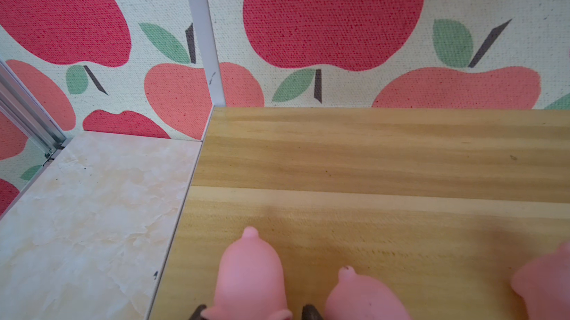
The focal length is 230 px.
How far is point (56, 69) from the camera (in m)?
0.36
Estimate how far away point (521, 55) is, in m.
0.25
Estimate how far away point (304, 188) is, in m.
0.14
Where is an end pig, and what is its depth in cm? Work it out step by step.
Pixel: (248, 302)
Edge pixels: (215, 289), (292, 317)
Size in pixels = √((292 − 215)² + (317 − 289)²) = 82 px
True size ≈ 3.1 cm
Distance = focal length × true size / size in pixels = 230 × 3.1 / 82 = 8.7 cm
